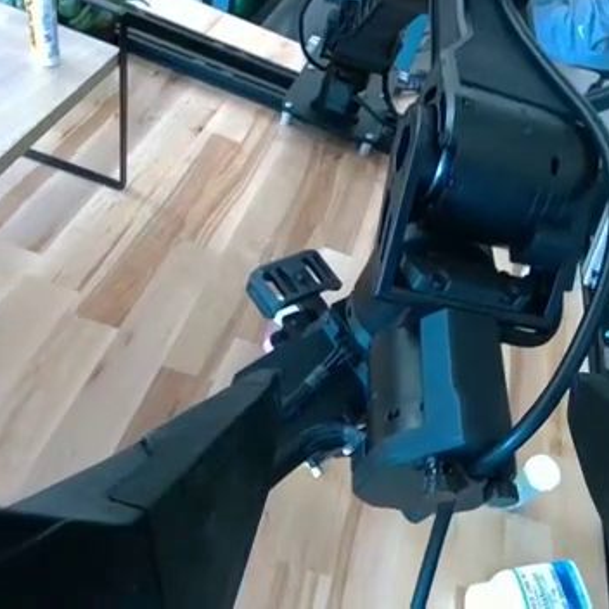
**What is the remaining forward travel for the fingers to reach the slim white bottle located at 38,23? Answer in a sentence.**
The slim white bottle located at 38,23 is 33.2 centimetres ahead.

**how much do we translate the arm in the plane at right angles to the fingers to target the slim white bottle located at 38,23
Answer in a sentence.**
Move the gripper 25.3 centimetres to the left and 10.6 centimetres up.

